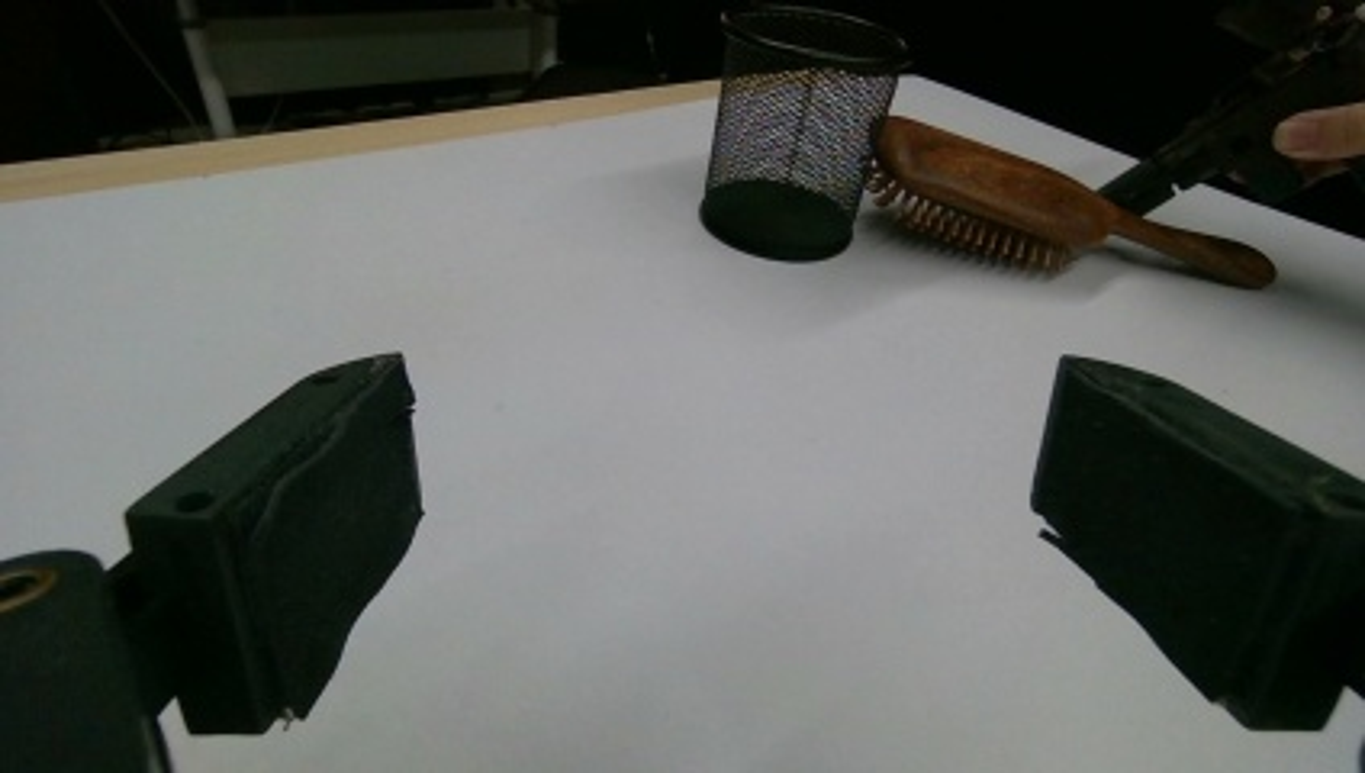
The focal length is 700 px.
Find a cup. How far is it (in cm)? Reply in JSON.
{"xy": [816, 62], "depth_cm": 29.3}
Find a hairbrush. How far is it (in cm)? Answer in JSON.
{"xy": [993, 204], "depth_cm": 35.3}
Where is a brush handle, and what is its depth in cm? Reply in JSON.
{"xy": [1221, 256], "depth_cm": 39.0}
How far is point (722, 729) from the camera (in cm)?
17.0
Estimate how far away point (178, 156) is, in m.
0.40
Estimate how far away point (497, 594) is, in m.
0.19
